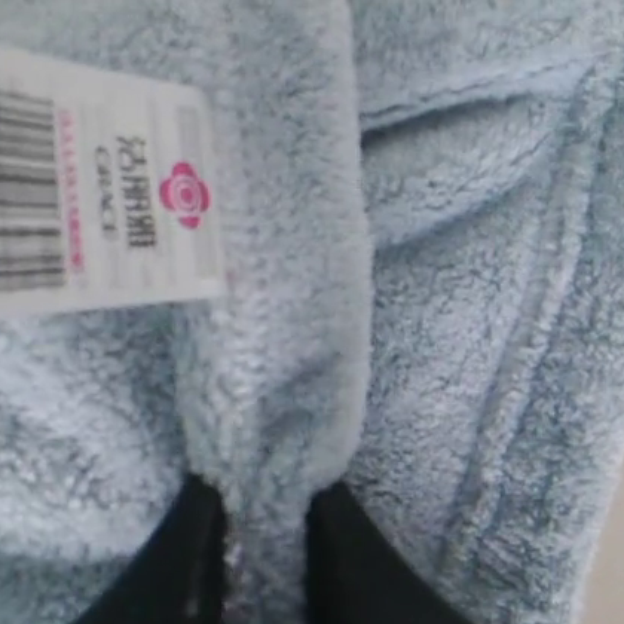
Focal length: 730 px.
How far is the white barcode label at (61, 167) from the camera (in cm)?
9.8
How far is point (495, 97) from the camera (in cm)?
12.6
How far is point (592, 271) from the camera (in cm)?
12.4
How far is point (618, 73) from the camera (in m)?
0.13
